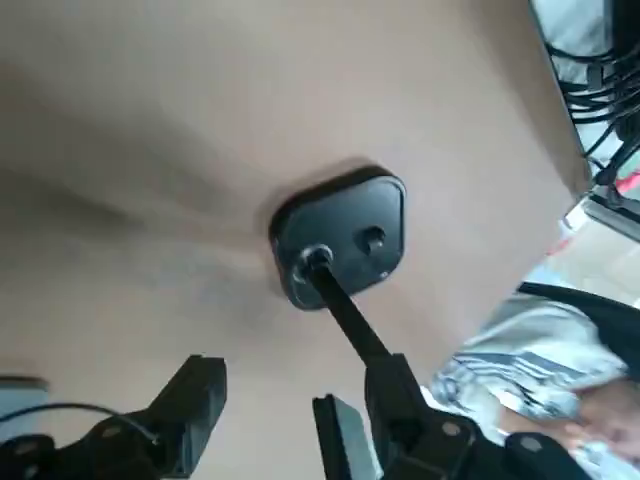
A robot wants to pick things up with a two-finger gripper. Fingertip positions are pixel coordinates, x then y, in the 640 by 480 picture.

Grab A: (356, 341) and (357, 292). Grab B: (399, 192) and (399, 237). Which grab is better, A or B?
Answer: A

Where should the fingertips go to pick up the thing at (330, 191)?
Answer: [[310, 340], [387, 304]]

